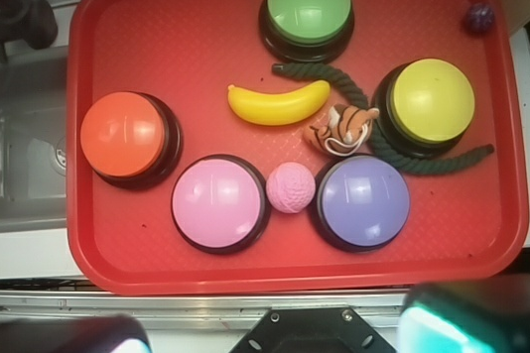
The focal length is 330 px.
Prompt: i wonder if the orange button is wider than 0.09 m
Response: no

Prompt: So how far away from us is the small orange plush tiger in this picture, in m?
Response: I'd say 0.239 m.

